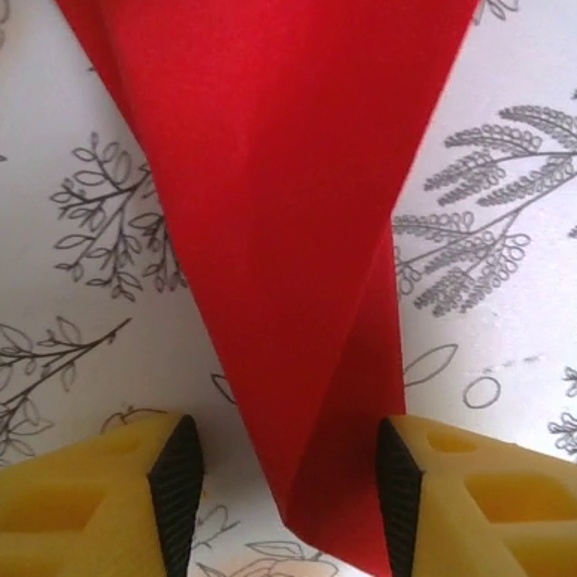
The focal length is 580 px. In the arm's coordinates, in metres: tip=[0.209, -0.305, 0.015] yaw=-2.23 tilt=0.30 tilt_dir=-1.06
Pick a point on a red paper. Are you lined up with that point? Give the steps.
Red paper: pixel (269, 20)
Going straight down, the gripper lands at: (287, 441)
Error right in the picture ≈ -0.002 m
Error up in the picture ≈ 0.064 m
Picture right, in the arm's axes = (cos(yaw), sin(yaw)) = (cos(-2.23), sin(-2.23)) = (-0.612, -0.790)
Picture up, in the arm's axes = (-sin(yaw), cos(yaw)) = (0.790, -0.612)
Move = error right * picture right + error up * picture up = -0.002 * (-0.612, -0.790) + 0.064 * (0.790, -0.612) = (0.052, -0.038) m
Goal = tip + move = (0.209, -0.305) + (0.052, -0.038) = (0.261, -0.343) m
Distance to move = sqrt(0.052^2 + (-0.038)^2) = 0.064 m
Lined up (within 0.02 m)? 0.064 >= 0.02, so no
